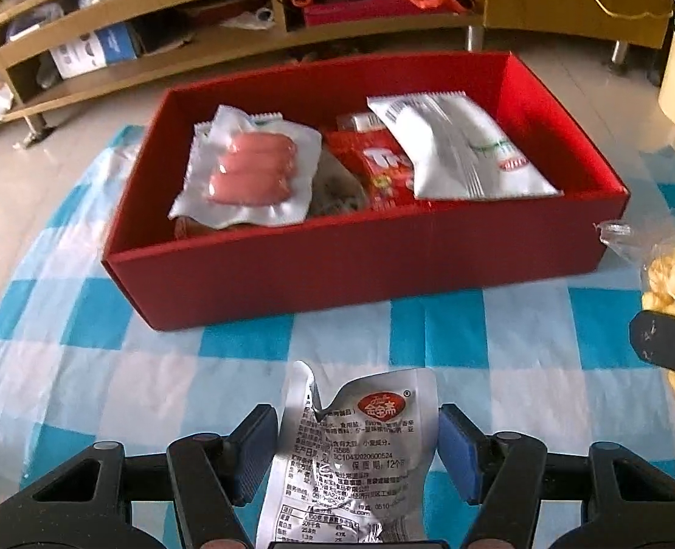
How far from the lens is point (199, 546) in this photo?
5.9cm

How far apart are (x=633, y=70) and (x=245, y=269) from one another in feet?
3.809

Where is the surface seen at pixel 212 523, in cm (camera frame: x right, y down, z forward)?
(-2.1, 4.1, 6.5)

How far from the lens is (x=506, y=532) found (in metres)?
0.060

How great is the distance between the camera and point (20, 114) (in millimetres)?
900

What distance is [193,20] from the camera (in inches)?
36.66

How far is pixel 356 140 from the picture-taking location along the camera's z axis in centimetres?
28.7

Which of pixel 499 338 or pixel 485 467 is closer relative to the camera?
pixel 485 467

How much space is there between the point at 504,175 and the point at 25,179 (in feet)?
3.650

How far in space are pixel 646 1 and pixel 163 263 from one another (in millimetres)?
996

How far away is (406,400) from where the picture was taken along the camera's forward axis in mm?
141

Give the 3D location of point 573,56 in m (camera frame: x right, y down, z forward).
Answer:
(0.575, -0.557, 0.933)

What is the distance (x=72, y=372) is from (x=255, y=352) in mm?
127

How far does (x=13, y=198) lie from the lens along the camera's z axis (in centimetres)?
87.7

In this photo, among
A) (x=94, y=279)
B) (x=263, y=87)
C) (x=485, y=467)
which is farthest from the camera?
(x=263, y=87)

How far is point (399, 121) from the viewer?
0.844 feet

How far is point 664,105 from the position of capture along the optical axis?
789mm

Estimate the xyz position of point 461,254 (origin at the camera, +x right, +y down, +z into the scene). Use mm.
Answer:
(65, -11, 233)

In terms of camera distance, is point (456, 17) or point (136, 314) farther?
point (456, 17)

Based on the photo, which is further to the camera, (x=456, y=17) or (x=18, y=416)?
(x=456, y=17)

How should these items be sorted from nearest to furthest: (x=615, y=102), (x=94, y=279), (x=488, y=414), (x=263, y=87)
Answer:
1. (x=488, y=414)
2. (x=94, y=279)
3. (x=263, y=87)
4. (x=615, y=102)

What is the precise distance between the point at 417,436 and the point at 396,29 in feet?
2.874

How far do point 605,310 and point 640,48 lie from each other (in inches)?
42.02
